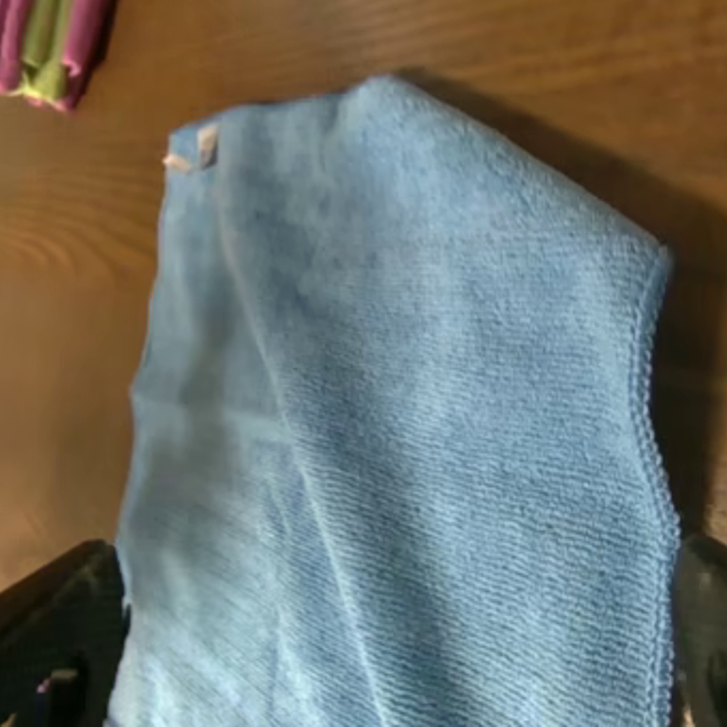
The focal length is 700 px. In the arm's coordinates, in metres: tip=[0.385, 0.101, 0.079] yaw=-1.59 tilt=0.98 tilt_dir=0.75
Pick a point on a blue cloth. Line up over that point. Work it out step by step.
Blue cloth: at (400, 524)
Where the gripper would land: (667, 555)
Offset right in the picture ≈ -0.080 m
Offset up in the picture ≈ 0.003 m
Picture right, in the arm's axes = (cos(yaw), sin(yaw)) = (cos(-1.59), sin(-1.59)) = (-0.019, -1.000)
Picture up, in the arm's axes = (-sin(yaw), cos(yaw)) = (1.000, -0.019)
Move = offset right * picture right + offset up * picture up = -0.080 * (-0.019, -1.000) + 0.003 * (1.000, -0.019) = (0.005, 0.080) m
New position = tip + move = (0.385, 0.101) + (0.005, 0.080) = (0.390, 0.181) m
Length of the move = sqrt(0.005^2 + 0.080^2) = 0.080 m
Lined up before the move (within 0.02 m)? 0.080 >= 0.02, so no
